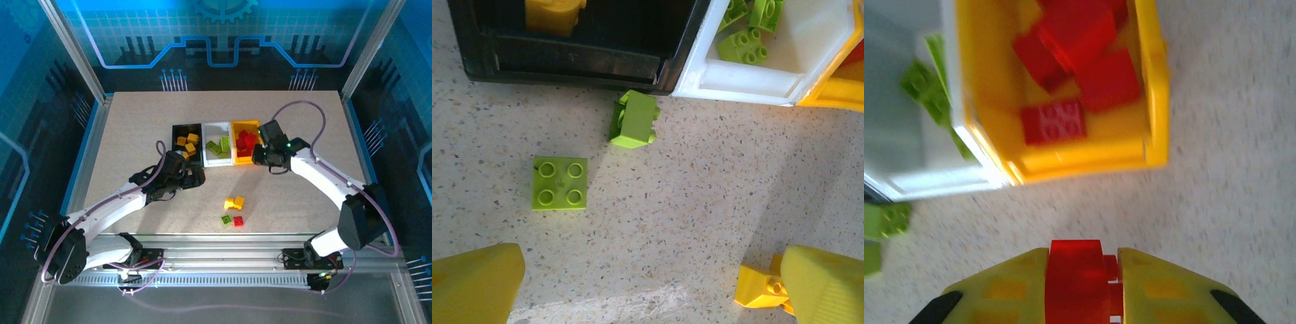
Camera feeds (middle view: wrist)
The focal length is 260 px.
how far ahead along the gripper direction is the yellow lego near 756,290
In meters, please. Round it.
0.07 m
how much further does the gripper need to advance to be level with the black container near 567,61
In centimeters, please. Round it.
8 cm
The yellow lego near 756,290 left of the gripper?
No
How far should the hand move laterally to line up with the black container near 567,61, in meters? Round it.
Left 0.05 m
